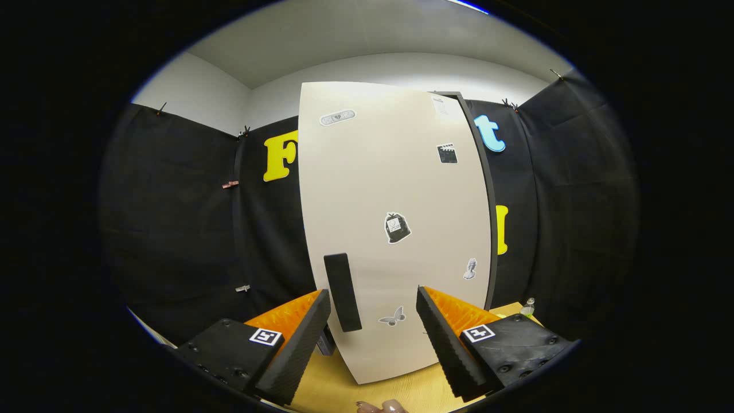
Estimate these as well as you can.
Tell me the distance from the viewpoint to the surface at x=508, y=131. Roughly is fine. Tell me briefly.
Its depth is about 78cm.
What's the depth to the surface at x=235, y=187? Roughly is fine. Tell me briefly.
About 89cm from the camera.
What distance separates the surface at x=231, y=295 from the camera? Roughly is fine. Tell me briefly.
Roughly 72cm.
